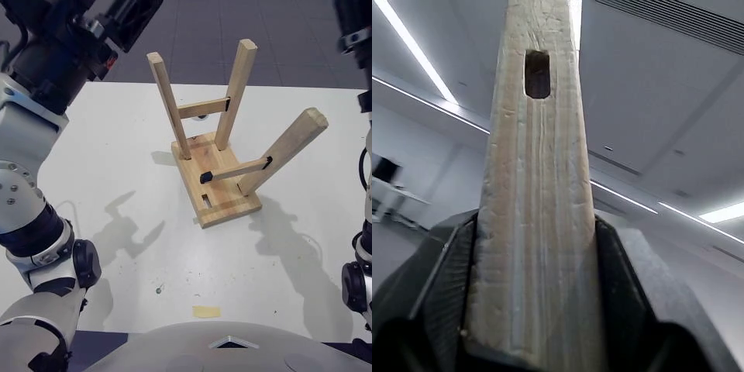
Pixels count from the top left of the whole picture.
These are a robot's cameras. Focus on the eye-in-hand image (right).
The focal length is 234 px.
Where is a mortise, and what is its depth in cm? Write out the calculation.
Location: (537, 74)
Endpoints: (524, 74), (549, 74)
Apparent size = 549 − 524 = 25 px
True size ≈ 1.2 cm
Distance from the camera = focal length × true size / apparent size = 234 × 1.2 / 25 = 11.2 cm
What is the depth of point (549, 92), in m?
0.105
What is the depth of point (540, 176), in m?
0.089
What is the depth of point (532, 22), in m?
0.119
